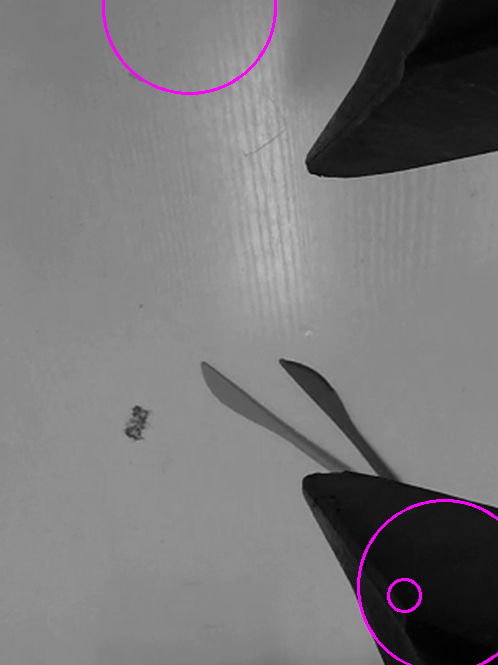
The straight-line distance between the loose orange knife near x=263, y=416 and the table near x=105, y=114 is 19.5 cm.
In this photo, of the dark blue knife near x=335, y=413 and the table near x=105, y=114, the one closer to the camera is the table.
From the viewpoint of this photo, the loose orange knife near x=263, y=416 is 36.9 cm away.
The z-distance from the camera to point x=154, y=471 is 40.2 cm.
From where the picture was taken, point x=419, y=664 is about 8.0 cm away.
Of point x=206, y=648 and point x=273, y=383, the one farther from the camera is point x=206, y=648.
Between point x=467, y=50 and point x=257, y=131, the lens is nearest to point x=467, y=50.
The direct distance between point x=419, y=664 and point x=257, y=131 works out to 22.8 cm.
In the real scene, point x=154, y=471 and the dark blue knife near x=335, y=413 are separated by 12.5 cm, point to point.
